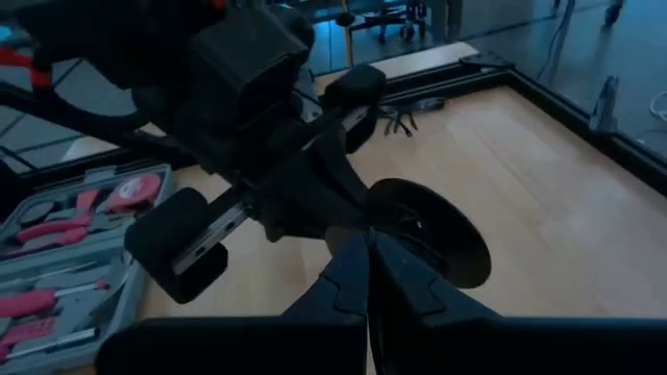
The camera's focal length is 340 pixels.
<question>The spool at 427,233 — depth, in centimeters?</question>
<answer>17.1 centimeters</answer>
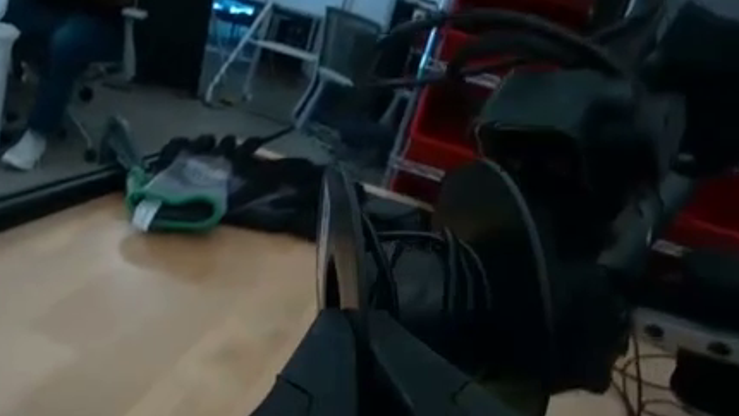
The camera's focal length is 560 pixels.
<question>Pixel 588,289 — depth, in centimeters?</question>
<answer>20.1 centimeters</answer>
